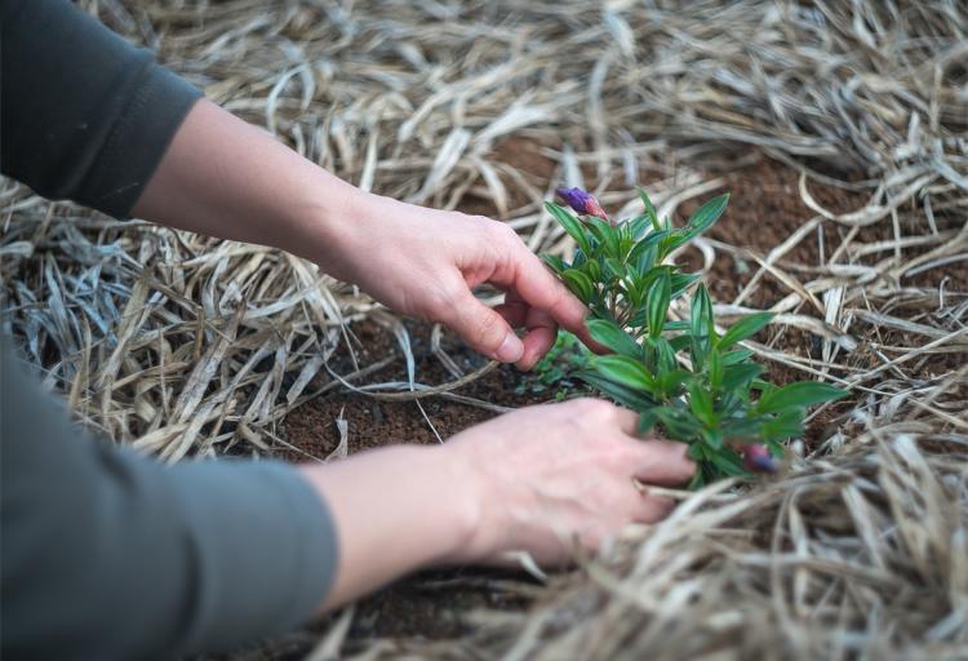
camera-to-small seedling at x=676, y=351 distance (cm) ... 88
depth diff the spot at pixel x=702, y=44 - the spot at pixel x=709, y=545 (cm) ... 54
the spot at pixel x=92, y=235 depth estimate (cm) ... 110
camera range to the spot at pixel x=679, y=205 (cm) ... 115
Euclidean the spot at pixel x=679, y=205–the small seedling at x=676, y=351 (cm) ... 30
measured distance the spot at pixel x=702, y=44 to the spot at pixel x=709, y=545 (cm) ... 66
